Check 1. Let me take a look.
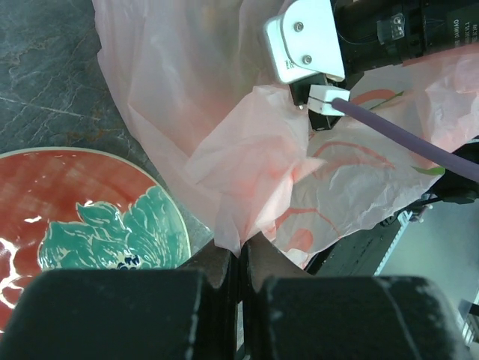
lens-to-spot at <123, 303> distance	3.1 centimeters
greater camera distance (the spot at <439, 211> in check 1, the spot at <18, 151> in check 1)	The spot at <439, 211> in check 1
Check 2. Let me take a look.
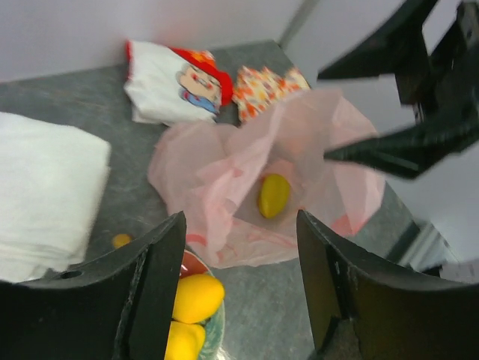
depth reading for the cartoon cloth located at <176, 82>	62.0 centimeters
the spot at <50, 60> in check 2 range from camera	53.3 centimeters
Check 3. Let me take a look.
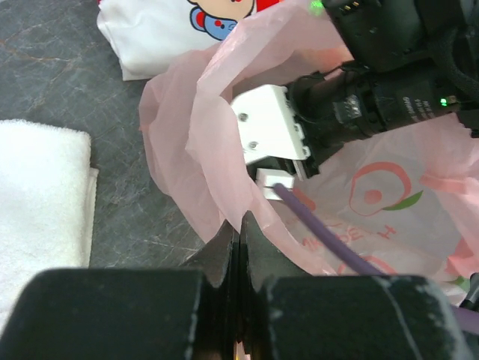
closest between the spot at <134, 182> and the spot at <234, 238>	The spot at <234, 238>
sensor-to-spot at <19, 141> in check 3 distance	28.4 centimeters
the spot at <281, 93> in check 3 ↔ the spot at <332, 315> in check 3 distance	19.2 centimeters
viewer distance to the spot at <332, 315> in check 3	3.0 centimeters
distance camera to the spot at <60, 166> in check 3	29.5 centimeters
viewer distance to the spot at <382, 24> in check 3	15.6 centimeters
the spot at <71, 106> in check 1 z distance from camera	26.3 centimeters
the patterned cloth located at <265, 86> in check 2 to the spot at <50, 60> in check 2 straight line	48.3 centimeters
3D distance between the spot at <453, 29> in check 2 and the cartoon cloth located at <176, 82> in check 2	50.5 centimeters
